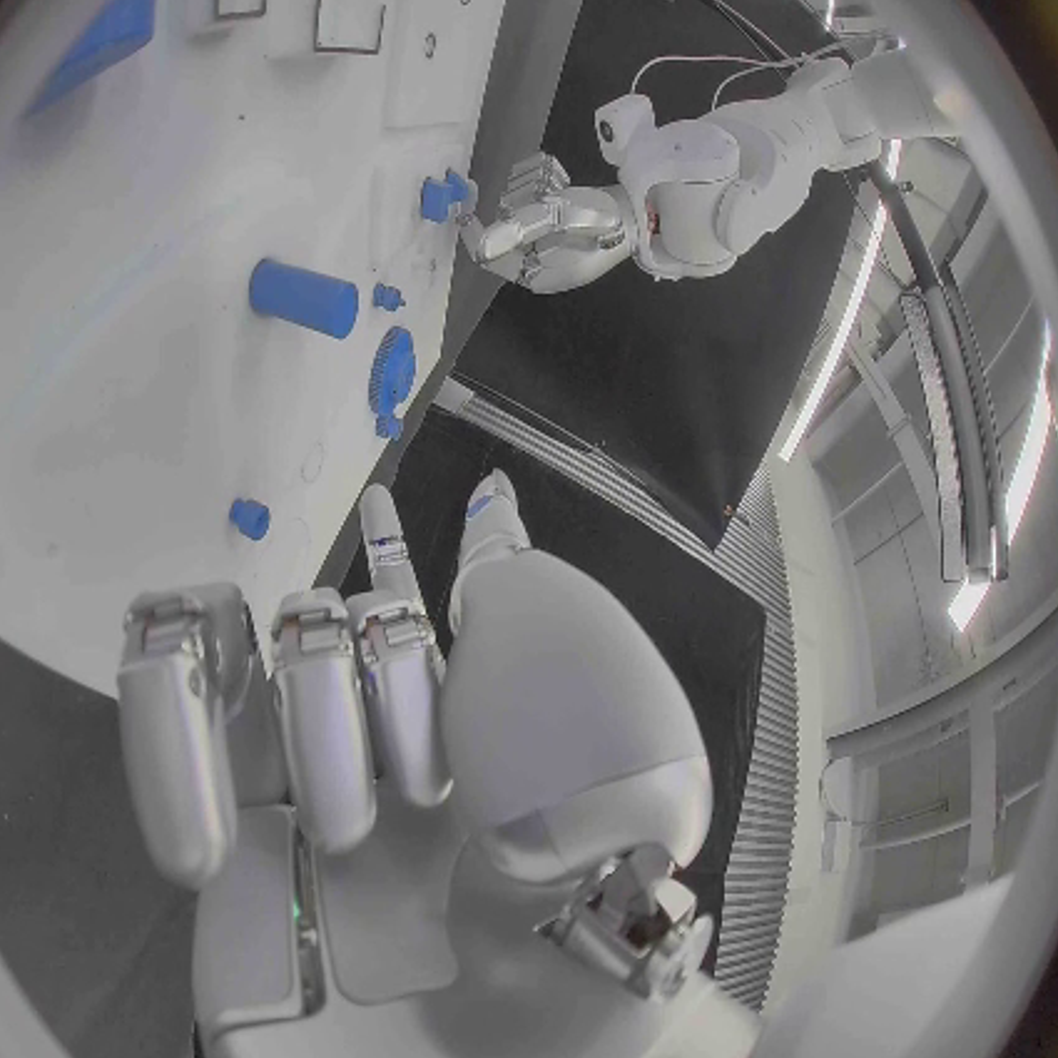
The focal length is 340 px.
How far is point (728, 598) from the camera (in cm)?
103.6
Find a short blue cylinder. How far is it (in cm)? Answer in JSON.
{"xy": [317, 302], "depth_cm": 8.9}
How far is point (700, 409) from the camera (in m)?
0.903
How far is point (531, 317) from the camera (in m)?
0.933
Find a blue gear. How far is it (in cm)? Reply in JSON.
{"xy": [394, 367], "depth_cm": 24.2}
